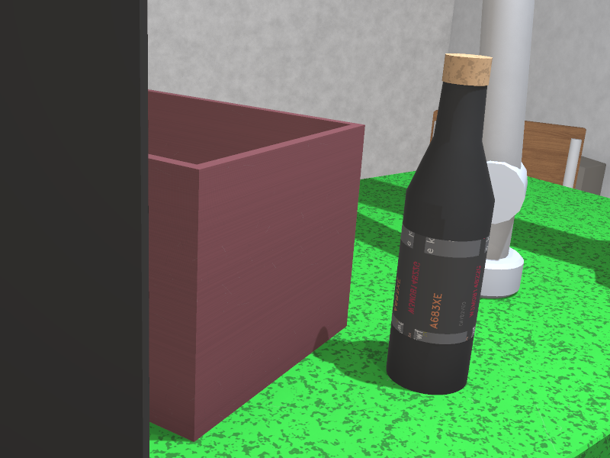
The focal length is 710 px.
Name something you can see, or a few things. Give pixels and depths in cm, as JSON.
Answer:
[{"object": "bottle", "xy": [444, 240], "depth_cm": 46.8}]

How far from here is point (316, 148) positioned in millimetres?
486

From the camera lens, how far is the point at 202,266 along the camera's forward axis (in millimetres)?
402

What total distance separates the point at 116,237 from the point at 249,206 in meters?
0.22

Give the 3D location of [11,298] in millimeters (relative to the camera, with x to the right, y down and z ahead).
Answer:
(-90, 21, 218)

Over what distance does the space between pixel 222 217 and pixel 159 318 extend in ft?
0.24

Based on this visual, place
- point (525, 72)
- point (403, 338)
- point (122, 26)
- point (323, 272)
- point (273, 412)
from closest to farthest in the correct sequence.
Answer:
1. point (122, 26)
2. point (273, 412)
3. point (403, 338)
4. point (323, 272)
5. point (525, 72)

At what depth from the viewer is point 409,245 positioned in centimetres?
48.4

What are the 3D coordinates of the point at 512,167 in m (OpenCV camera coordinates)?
(0.187, -0.055, 0.644)

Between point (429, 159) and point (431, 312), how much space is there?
0.340ft

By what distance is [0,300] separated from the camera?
219 millimetres

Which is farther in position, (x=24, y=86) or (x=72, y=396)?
(x=72, y=396)

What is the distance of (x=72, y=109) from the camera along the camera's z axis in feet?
0.65

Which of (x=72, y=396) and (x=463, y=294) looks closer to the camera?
(x=72, y=396)

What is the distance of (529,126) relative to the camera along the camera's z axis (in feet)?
6.52

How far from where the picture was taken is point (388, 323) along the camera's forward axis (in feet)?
2.00

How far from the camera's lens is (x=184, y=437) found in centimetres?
43.7
